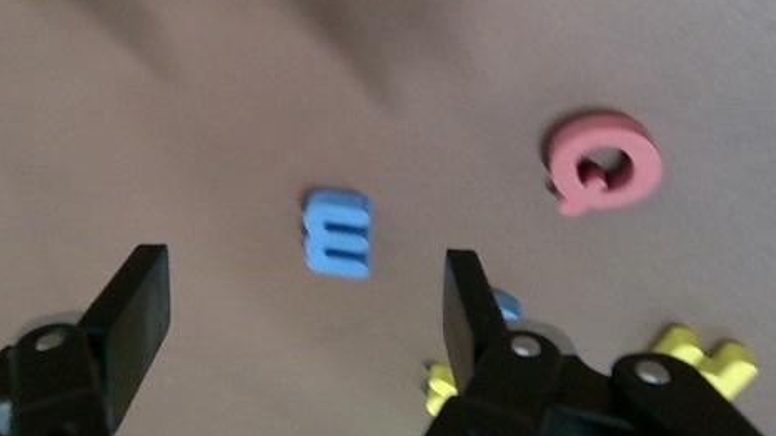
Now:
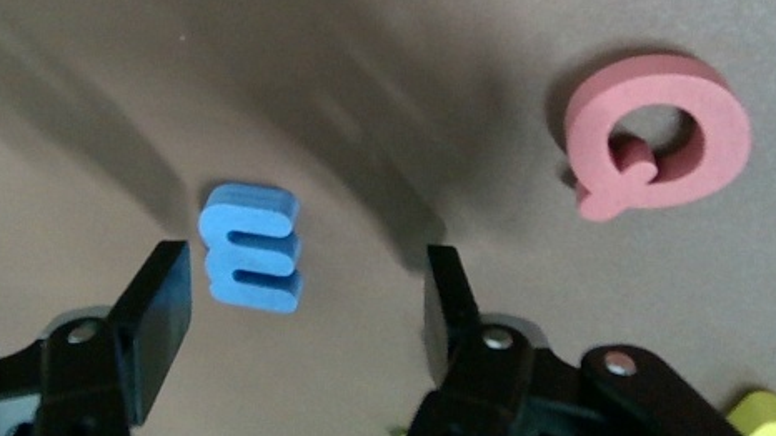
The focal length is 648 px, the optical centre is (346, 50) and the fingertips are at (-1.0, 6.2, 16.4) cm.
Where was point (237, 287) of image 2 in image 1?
[326, 260]
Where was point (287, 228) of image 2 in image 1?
[364, 220]
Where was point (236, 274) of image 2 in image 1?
[326, 252]
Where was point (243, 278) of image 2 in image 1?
[332, 254]
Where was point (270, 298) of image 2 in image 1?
[350, 268]
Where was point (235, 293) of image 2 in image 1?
[325, 265]
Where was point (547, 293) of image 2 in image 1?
[536, 262]
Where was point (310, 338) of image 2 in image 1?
[374, 297]
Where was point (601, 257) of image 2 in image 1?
[573, 238]
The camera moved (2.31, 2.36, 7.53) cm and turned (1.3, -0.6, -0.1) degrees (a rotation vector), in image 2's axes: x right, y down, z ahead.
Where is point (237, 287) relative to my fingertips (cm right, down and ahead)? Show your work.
In image 1: (326, 260)
Lens distortion: small
Corrected for the turn = (326, 260) rotated by (-1.3, 0.6, 0.1) degrees = (332, 276)
Parallax in x = 332 − 237 = 95 px
Pixels from centre = 332 − 346 = -14 px
Depth = (focal length × move right − pixels from centre × move ahead) / parallax = (648 × 2.31 − (-14) × 7.53) / 95 = (1496.88 − (-105.42)) / 95 = 1602.3 / 95 = 16.9 cm
Right of the camera = (x − centre x) × depth / focal length = (237 − 346) × 16.9 / 648 = -2.8 cm
Down from the camera = (y − centre y) × depth / focal length = (287 − 50) × 16.9 / 648 = 6.2 cm
From the fingertips = (right, down, depth) − fingertips = (-2.8, 6.2, 16.9) − (-1.0, 6.2, 16.4) = (-1.8, 0.0, 0.5) cm
Is that point where the fingertips would close? yes
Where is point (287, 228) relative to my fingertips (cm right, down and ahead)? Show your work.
In image 1: (364, 220)
Lens distortion: small
Corrected for the turn = (364, 220) rotated by (-1.3, 0.6, 0.1) degrees = (371, 236)
Parallax in x = 371 − 287 = 84 px
Pixels from centre = 371 − 346 = 25 px
Depth = (focal length × move right − pixels from centre × move ahead) / parallax = (648 × 2.31 − 25 × 7.53) / 84 = (1496.88 − 188.25) / 84 = 1308.63 / 84 = 15.6 cm
Right of the camera = (x − centre x) × depth / focal length = (287 − 346) × 15.6 / 648 = -1.4 cm
Down from the camera = (y − centre y) × depth / focal length = (228 − 50) × 15.6 / 648 = 4.3 cm
From the fingertips = (right, down, depth) − fingertips = (-1.4, 4.3, 15.6) − (-1.0, 6.2, 16.4) = (-0.4, -1.9, -0.8) cm
Is that point where the fingertips would close? no
